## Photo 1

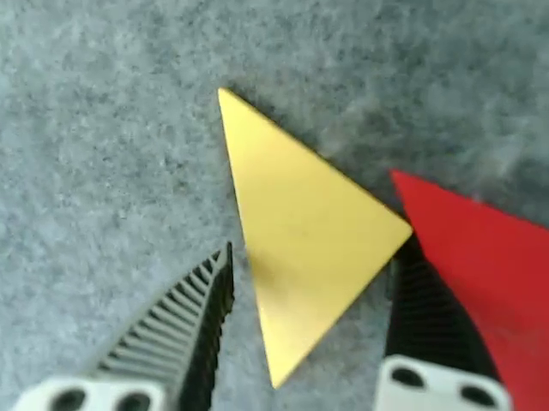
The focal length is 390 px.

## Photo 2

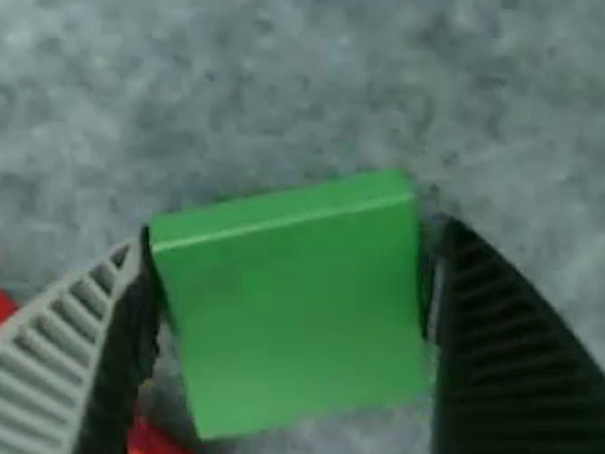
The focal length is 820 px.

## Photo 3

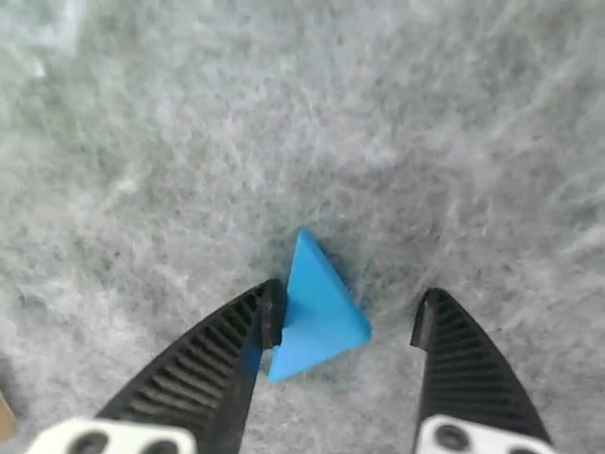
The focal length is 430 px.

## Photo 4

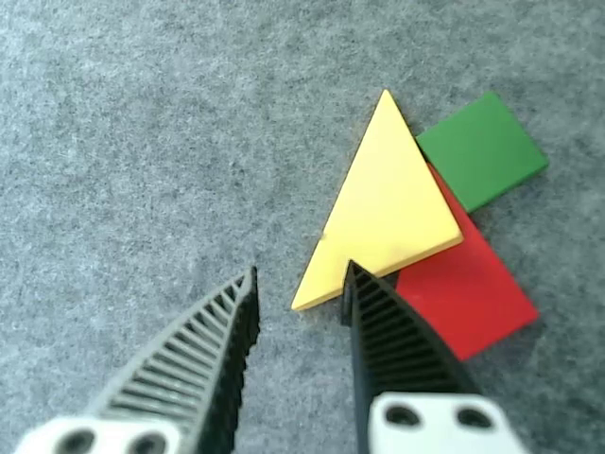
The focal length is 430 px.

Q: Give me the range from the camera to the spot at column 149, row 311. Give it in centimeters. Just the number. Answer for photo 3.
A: 12.2
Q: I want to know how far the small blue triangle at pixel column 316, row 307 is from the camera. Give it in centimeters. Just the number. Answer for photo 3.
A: 11.4
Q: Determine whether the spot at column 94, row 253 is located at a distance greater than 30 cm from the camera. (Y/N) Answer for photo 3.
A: N
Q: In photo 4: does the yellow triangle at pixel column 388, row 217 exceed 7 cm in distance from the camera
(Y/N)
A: Y
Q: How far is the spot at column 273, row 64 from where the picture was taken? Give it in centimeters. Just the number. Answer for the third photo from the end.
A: 10.6
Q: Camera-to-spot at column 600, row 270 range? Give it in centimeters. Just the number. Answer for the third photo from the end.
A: 12.8
